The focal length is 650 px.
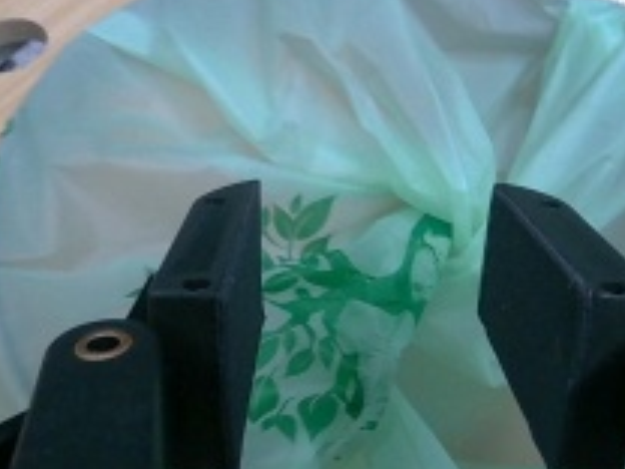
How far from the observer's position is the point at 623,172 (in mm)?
148

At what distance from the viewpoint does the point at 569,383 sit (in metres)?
0.077

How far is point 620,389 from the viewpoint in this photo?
0.076 m

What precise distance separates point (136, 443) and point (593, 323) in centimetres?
5.0

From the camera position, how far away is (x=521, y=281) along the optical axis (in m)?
0.091

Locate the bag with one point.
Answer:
(341,293)

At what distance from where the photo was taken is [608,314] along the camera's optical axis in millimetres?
73

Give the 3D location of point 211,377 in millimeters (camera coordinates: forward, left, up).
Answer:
(77, 12, -17)

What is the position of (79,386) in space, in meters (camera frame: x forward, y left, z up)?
(0.065, 0.023, -0.015)

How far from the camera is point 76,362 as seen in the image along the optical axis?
0.068 m

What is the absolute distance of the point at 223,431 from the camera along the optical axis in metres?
0.079

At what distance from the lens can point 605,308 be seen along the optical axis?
7.3 centimetres
